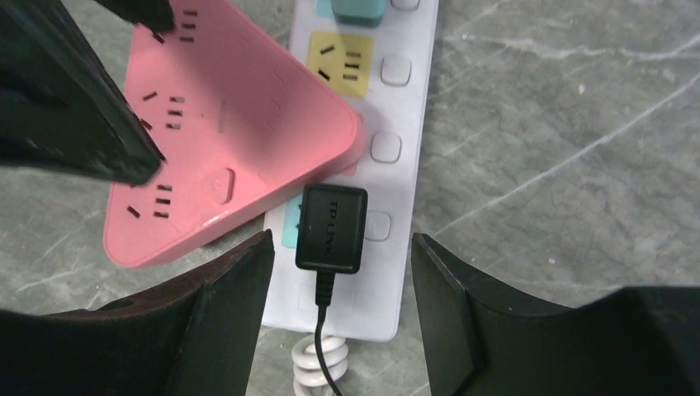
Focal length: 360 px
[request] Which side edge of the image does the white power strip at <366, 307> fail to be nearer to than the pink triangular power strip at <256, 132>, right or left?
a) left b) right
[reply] a
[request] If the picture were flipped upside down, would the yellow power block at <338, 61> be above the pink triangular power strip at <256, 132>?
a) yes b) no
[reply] b
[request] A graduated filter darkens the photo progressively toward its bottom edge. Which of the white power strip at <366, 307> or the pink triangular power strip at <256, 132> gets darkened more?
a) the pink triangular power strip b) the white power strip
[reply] b
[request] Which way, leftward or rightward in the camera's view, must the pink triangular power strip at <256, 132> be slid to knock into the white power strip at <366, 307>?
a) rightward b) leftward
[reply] a
